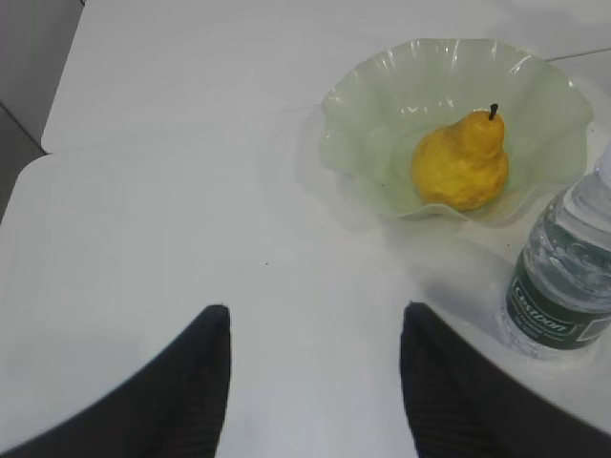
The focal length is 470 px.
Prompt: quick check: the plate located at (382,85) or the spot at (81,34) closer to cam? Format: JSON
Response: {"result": "plate located at (382,85)"}

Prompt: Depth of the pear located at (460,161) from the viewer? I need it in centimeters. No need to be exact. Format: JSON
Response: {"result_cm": 35}

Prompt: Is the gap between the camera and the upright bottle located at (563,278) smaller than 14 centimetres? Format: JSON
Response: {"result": false}

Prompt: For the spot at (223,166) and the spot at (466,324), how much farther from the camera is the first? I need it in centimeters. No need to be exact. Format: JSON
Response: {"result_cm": 13}

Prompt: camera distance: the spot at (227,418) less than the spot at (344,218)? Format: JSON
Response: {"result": true}

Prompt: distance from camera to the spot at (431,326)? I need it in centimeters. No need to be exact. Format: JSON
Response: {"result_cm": 10}

